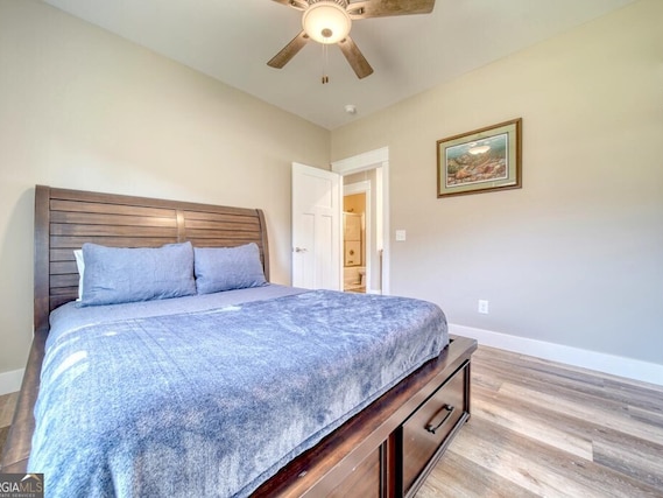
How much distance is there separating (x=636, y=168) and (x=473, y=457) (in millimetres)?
2282

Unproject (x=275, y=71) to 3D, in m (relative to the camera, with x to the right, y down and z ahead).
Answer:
(-0.54, -1.75, 2.79)

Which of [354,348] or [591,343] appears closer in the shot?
[354,348]

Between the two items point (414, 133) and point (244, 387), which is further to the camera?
point (414, 133)

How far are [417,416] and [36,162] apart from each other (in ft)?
9.54

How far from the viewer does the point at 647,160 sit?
1.88 metres

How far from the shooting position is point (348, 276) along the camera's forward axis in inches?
248

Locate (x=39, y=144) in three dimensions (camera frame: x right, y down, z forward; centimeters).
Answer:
(-206, -74, 206)

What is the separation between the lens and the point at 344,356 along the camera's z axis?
939 millimetres

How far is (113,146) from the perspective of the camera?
2350 mm

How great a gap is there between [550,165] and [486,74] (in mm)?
1088

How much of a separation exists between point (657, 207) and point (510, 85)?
150 centimetres

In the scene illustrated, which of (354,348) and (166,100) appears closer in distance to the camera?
(354,348)

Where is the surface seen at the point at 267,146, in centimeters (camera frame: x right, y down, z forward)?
(-76, -123, 339)

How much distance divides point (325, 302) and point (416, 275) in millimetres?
1805

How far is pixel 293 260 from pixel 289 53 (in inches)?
85.7

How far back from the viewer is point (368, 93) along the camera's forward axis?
10.4 feet

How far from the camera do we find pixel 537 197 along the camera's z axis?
2351 mm

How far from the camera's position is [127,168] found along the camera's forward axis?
2.42 meters

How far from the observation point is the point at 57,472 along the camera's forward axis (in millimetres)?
504

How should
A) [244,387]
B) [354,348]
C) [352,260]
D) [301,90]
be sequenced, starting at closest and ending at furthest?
[244,387]
[354,348]
[301,90]
[352,260]

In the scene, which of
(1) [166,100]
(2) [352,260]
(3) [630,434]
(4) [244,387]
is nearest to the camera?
(4) [244,387]

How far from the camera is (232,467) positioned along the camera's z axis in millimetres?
622
